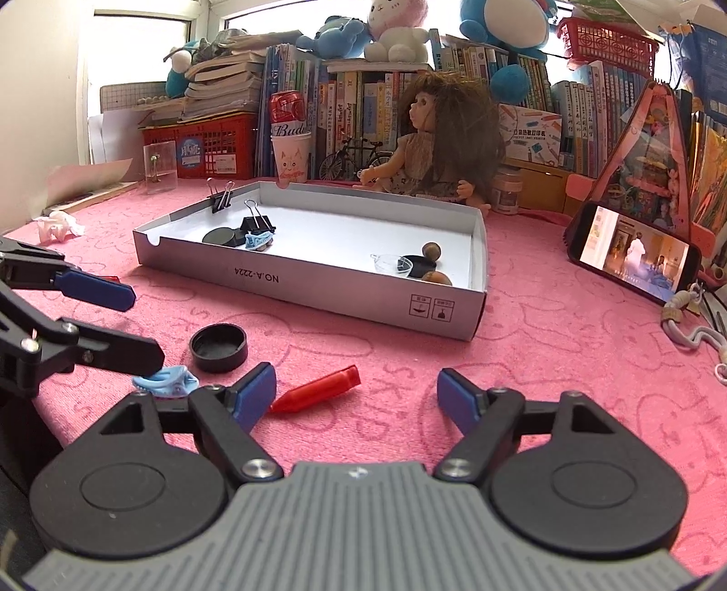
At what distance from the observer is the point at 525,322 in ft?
0.750

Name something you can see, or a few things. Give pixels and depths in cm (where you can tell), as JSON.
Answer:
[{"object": "crumpled tissue", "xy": [57, 226]}, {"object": "white tray", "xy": [318, 284], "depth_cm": 22.0}, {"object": "light blue clip", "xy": [167, 381], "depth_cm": 14.4}, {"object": "black cap", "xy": [219, 348], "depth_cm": 18.5}]

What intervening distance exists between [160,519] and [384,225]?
15.18 inches

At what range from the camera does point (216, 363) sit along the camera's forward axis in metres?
0.168

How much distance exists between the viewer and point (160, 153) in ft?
1.838

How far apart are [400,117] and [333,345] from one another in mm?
494

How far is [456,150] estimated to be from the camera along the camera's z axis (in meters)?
0.448

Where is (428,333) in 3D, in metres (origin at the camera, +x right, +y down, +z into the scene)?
(0.044, 0.028, 0.213)

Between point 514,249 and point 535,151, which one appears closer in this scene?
point 514,249

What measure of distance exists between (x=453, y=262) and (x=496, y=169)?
0.865 feet

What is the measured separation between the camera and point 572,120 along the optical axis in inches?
18.10

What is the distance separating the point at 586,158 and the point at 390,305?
528mm

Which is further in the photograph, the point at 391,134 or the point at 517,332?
the point at 391,134

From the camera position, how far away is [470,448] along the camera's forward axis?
63mm

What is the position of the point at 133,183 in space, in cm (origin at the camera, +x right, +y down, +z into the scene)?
(-51.9, -24.5, 62.9)

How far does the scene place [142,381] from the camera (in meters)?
0.144

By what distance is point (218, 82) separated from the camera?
0.604 meters

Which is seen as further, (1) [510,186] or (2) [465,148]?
(1) [510,186]
